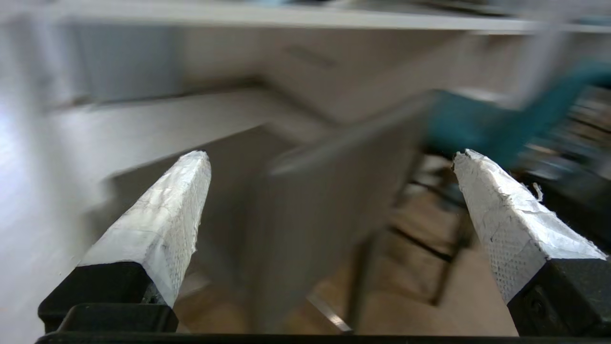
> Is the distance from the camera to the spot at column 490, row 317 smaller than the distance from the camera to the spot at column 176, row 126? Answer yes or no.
yes
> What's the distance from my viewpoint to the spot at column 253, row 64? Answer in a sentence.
The depth of the spot at column 253, row 64 is 2.61 m.
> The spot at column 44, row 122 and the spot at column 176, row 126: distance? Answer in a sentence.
The distance from the spot at column 44, row 122 to the spot at column 176, row 126 is 1.58 m.
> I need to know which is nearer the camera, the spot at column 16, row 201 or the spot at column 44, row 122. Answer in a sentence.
Comparing the spot at column 16, row 201 and the spot at column 44, row 122, the smaller distance from the camera belongs to the spot at column 44, row 122.
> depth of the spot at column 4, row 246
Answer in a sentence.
The spot at column 4, row 246 has a depth from the camera of 1.11 m.
